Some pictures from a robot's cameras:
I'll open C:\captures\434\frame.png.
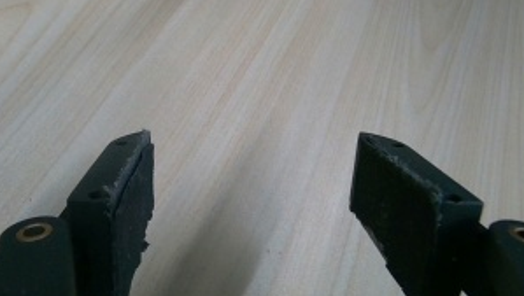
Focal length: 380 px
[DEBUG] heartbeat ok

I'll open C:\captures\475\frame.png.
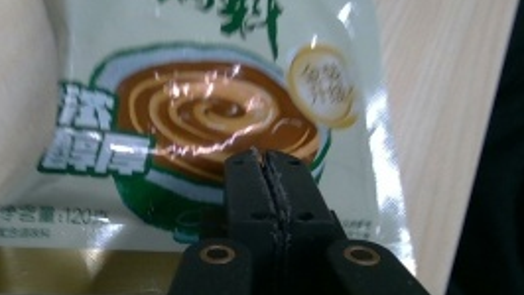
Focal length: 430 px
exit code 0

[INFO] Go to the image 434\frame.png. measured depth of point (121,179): 73 mm
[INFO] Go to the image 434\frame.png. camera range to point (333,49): 184 mm
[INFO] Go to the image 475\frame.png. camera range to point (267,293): 70 mm
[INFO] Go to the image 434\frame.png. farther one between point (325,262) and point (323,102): point (323,102)
